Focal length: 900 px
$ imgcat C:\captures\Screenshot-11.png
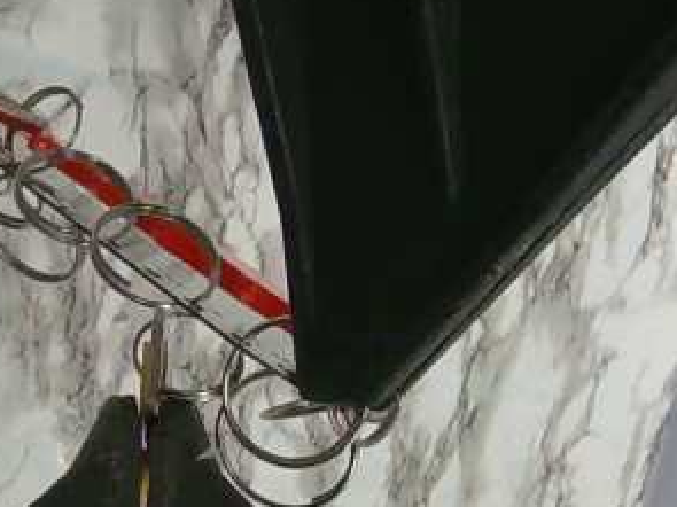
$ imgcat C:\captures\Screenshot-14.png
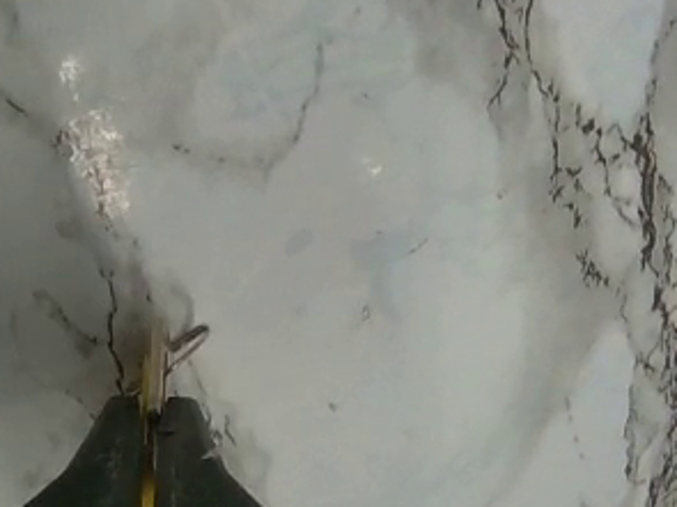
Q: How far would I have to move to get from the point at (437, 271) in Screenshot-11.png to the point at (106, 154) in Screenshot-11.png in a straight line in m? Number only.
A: 0.254
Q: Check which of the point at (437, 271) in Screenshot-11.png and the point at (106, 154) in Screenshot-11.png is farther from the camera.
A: point at (106, 154) in Screenshot-11.png
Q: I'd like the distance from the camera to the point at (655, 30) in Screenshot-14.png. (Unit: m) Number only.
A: 0.174
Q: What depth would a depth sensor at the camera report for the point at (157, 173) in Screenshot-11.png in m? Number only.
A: 0.365
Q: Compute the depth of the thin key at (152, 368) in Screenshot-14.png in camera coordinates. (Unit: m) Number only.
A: 0.156
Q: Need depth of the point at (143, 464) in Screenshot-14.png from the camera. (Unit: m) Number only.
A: 0.112
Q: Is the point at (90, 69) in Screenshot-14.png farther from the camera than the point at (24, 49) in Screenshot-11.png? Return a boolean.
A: false
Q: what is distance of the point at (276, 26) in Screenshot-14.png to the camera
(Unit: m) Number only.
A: 0.142
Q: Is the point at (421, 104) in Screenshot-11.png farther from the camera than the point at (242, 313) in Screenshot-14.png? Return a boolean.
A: false
